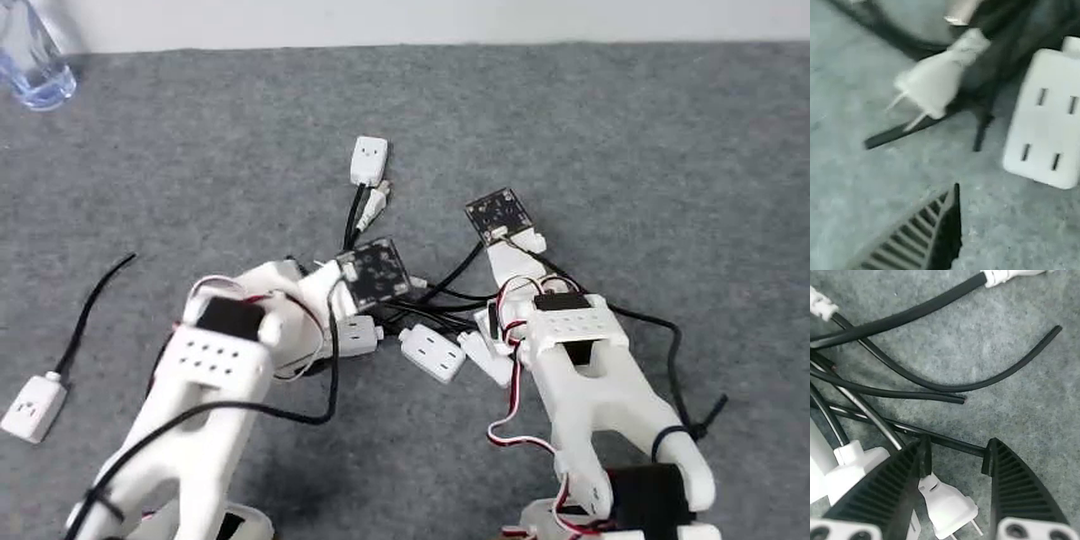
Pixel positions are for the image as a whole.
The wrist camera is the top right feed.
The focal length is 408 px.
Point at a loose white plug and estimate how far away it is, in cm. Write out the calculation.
Pixel: (933, 81)
Edges: (927, 57), (954, 98)
Span in the image = √((954 − 927)² + (98 − 57)²) = 49 px
True span ≈ 2.0 cm
Depth = focal length × true span / span in the image = 408 × 2.0 / 49 = 16.7 cm
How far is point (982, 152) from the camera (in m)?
0.19
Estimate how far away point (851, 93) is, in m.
0.21
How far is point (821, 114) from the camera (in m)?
0.22
